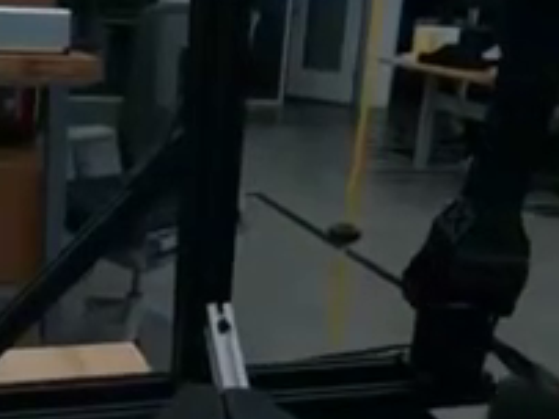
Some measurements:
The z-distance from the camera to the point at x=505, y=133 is 2.3ft.
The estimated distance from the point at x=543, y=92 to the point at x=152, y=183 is 1.0ft.
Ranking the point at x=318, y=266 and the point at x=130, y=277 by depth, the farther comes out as the point at x=318, y=266.
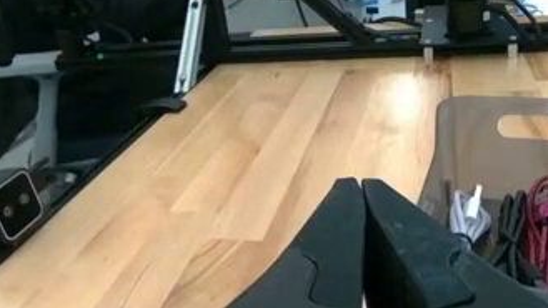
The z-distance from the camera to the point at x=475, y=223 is 1.1ft.
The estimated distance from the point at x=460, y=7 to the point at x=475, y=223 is 1.4ft.
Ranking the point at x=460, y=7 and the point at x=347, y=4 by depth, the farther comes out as the point at x=347, y=4.
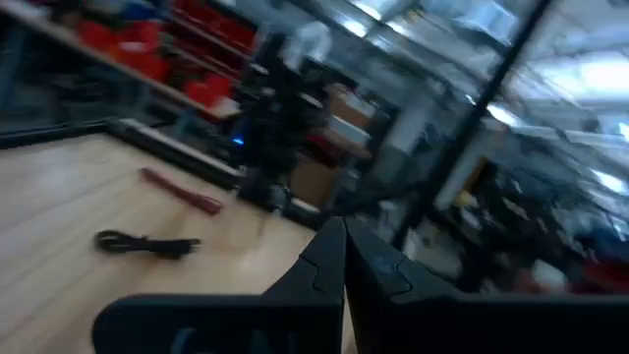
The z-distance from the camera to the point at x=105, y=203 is 1.5ft.
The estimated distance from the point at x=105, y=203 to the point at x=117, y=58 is 6.3ft.
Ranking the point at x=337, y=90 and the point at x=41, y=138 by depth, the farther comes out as the point at x=337, y=90.
